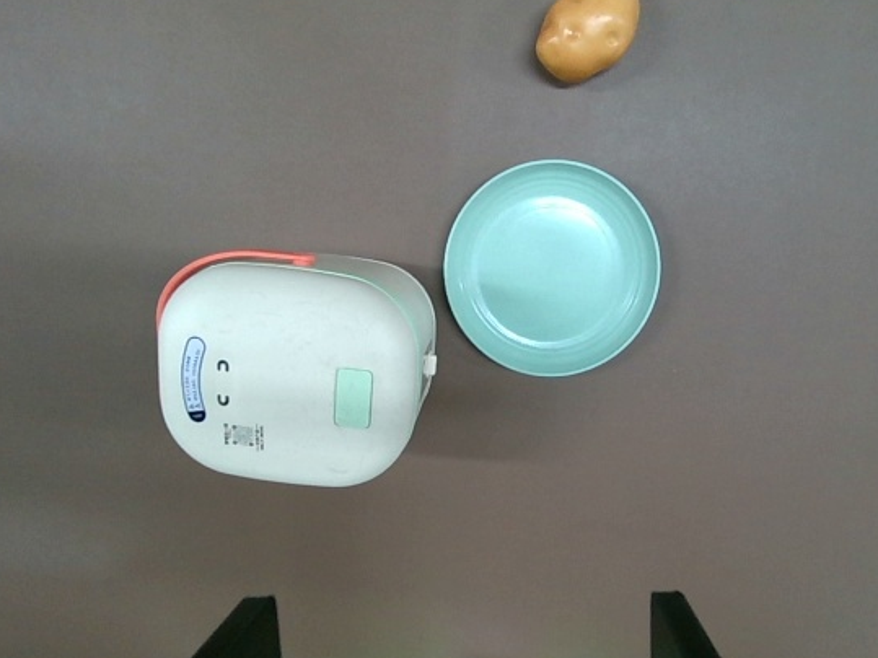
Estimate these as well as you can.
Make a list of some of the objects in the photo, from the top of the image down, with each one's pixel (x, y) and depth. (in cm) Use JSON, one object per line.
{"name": "turquoise plate", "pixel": [553, 266], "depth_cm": 59.6}
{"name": "white rice cooker", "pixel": [274, 365], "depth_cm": 43.9}

